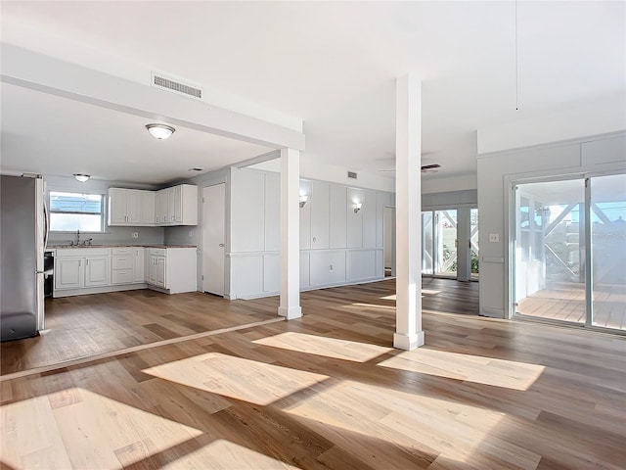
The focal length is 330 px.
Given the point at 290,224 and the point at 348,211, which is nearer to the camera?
the point at 290,224

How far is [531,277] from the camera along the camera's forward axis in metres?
4.74

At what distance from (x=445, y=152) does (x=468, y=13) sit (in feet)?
13.9

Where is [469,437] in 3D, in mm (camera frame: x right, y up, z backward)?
(896, -1160, -1892)

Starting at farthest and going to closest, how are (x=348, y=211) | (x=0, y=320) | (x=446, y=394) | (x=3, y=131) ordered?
(x=348, y=211)
(x=3, y=131)
(x=0, y=320)
(x=446, y=394)

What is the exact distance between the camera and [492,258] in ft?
16.0

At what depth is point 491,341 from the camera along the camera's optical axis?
369 centimetres

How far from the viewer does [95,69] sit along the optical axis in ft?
9.18

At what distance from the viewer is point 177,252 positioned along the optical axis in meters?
7.10

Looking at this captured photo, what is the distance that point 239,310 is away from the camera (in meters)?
5.25

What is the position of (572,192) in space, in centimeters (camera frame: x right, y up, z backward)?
(343, 56, -434)

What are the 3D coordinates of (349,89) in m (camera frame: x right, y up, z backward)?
(0.41, 1.64, -3.71)

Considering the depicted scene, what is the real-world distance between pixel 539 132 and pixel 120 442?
5.58 metres

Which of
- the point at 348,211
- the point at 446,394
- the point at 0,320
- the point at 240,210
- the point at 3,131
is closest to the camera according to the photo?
the point at 446,394

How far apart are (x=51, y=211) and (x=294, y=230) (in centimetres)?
614

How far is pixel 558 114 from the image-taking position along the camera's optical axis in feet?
14.3

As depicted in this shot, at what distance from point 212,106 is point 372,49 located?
176 centimetres

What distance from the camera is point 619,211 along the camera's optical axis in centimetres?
399

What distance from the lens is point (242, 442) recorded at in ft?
6.08

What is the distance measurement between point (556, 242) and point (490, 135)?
1.77 meters

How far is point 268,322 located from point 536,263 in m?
3.87

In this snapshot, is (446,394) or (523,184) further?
(523,184)

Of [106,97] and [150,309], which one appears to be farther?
[150,309]
